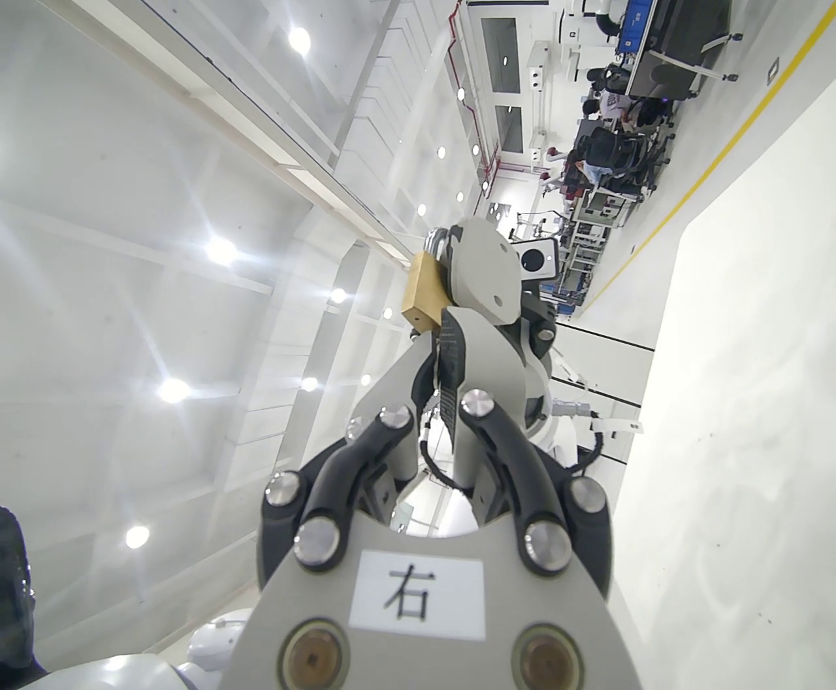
what depth is the white label located at [401, 592] at
=> roughly 5.5 cm
How long is the white label located at [401, 592] in actual size?
=> roughly 2.4 cm
